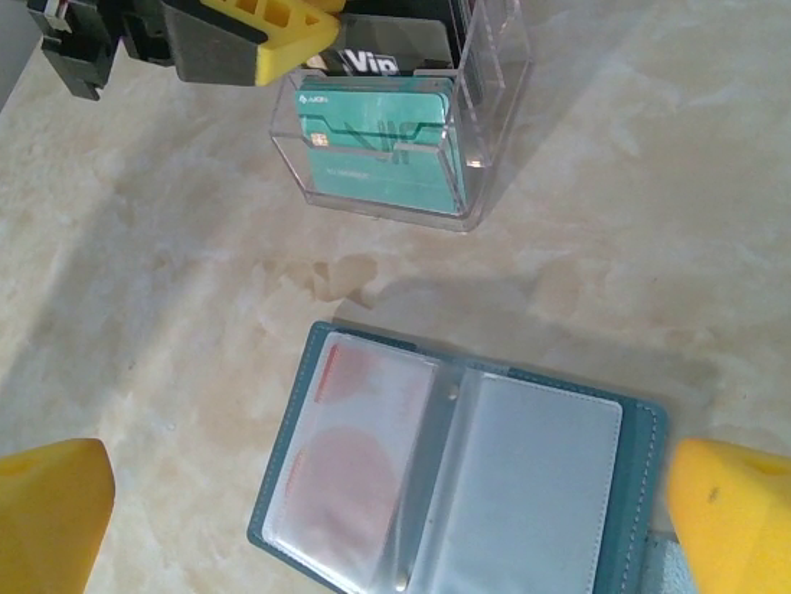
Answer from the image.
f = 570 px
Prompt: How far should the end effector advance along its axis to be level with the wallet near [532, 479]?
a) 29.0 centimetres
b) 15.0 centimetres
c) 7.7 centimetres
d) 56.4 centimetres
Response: c)

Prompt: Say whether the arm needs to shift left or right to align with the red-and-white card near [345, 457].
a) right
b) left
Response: b)

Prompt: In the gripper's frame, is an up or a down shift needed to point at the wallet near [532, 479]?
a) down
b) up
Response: a)

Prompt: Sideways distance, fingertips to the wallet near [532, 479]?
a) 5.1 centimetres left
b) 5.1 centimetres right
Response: b)

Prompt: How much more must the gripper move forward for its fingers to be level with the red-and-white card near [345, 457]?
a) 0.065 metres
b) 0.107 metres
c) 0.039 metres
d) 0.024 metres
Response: b)

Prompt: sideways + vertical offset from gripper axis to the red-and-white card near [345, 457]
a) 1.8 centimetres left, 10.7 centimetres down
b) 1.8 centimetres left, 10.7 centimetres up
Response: a)

